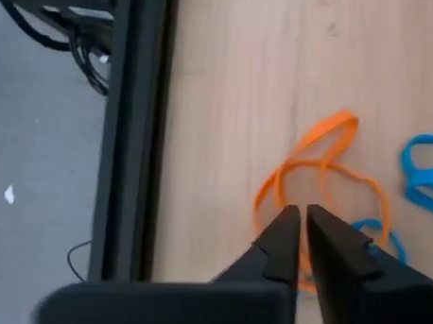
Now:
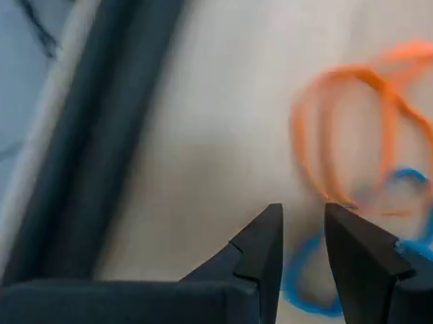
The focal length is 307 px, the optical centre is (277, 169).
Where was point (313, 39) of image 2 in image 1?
[252, 144]
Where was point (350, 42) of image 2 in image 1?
[282, 135]
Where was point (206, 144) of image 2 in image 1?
[193, 245]
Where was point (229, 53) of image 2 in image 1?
[194, 177]
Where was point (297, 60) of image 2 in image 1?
[243, 165]
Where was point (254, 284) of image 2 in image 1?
on the gripper
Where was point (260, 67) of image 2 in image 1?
[217, 179]
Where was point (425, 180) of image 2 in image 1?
[383, 230]
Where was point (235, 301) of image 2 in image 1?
on the gripper
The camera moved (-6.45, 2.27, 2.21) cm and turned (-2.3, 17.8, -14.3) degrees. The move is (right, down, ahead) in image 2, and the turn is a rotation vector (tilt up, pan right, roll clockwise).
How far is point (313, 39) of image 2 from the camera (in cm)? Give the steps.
In image 1: (252, 144)
Lens distortion: small
Without the rotation = (252, 144) rotated by (2.3, -17.8, 14.3) degrees = (160, 111)
Shift in x = 160 - 313 = -153 px
Pixels from centre = 160 - 277 = -117 px
Depth = (focal length * move right - pixels from centre * move ahead) / shift = (307 * (-6.45) - (-117) * 2.21) / (-153) = (-1980.15 - (-258.57)) / (-153) = -1721.58 / (-153) = 11.3 cm
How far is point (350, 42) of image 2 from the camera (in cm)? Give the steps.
In image 1: (282, 135)
Lens distortion: small
Without the rotation = (282, 135) rotated by (2.3, -17.8, 14.3) degrees = (195, 111)
Shift in x = 195 - 350 = -155 px
Pixels from centre = 195 - 277 = -82 px
Depth = (focal length * move right - pixels from centre * move ahead) / shift = (307 * (-6.45) - (-82) * 2.21) / (-155) = (-1980.15 - (-181.22)) / (-155) = -1798.93 / (-155) = 11.6 cm
